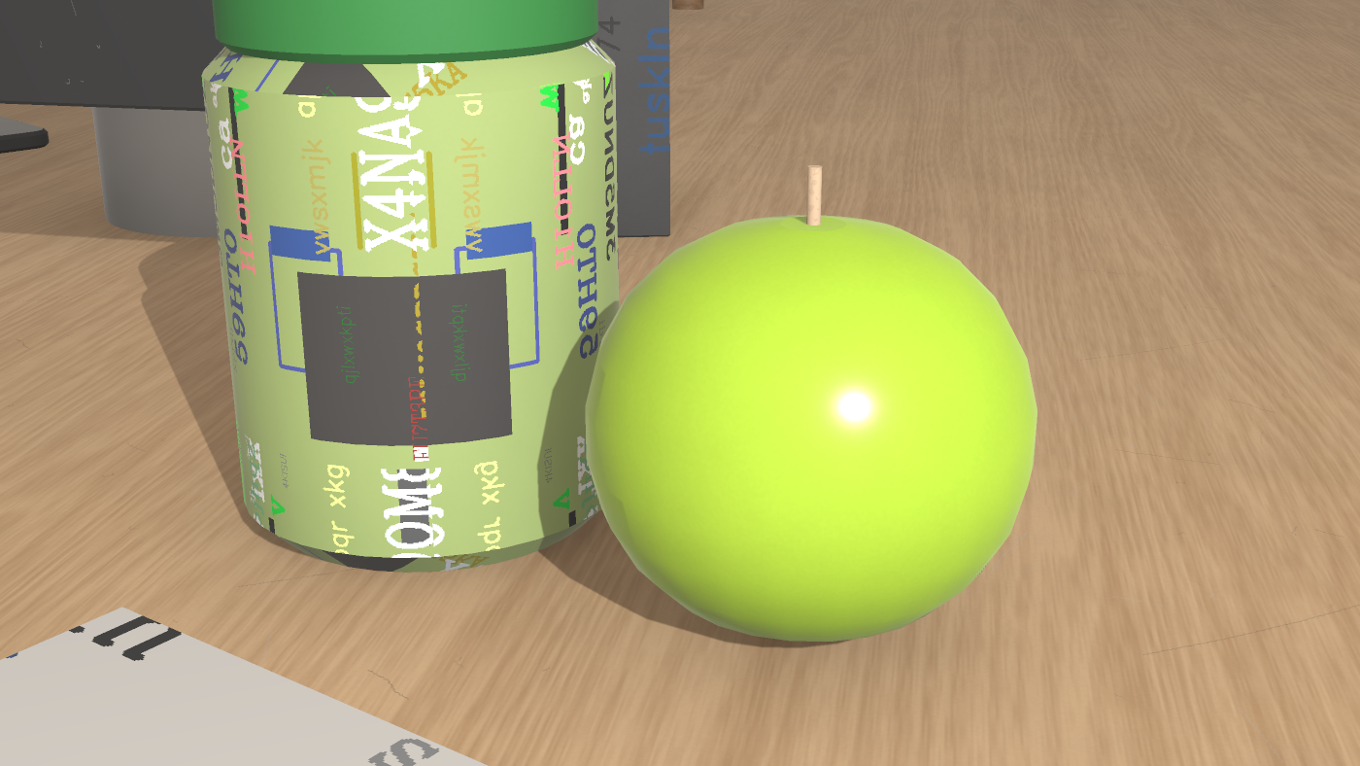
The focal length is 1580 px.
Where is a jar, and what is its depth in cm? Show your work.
Pixel: (414, 269)
Endpoints: (223, 287), (618, 281)
Size in pixels = sqrt((618 - 223)**2 + (287 - 281)**2) = 395 px
Actual size ~ 7.9 cm
Depth = focal length * actual size / size in pixels = 1580 * 7.9 / 395 = 31.6 cm
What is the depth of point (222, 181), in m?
0.306
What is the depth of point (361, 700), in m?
0.272
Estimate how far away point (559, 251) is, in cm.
30.6
